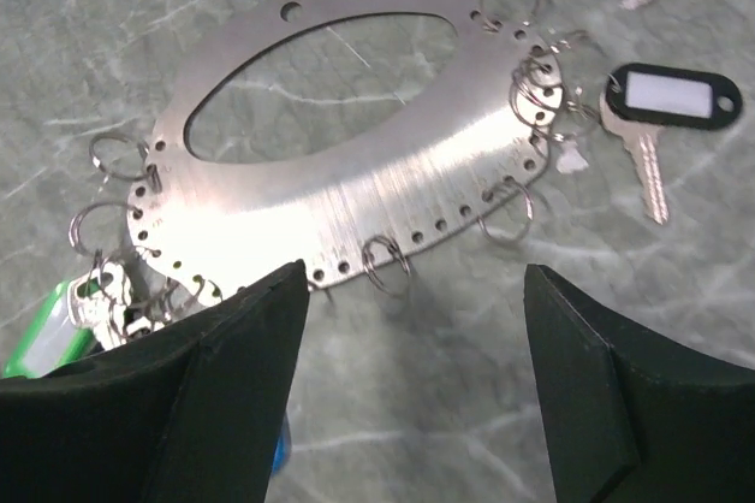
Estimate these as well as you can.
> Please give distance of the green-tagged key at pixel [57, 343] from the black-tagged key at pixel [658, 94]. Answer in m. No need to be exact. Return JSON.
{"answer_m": 0.24}
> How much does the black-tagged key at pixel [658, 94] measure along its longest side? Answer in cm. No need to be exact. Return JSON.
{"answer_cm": 5}
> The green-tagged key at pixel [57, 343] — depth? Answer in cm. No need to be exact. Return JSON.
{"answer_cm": 19}
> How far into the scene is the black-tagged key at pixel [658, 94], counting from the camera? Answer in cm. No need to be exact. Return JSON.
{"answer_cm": 19}
